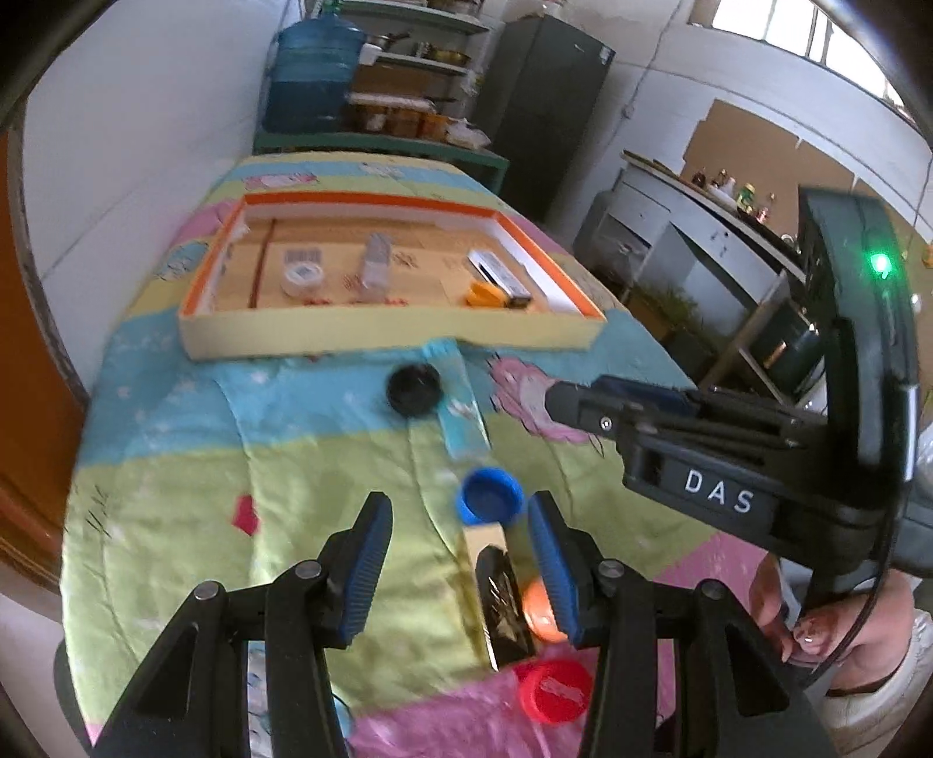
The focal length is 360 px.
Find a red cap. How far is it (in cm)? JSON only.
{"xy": [554, 691], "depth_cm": 10.3}
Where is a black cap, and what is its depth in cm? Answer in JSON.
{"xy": [414, 388], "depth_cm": 18.7}
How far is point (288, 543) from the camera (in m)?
0.126
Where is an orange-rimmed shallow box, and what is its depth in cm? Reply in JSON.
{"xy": [385, 341], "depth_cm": 21.1}
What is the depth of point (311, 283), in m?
0.220
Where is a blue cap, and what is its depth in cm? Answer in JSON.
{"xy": [488, 496], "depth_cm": 16.8}
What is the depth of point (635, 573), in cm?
7.2
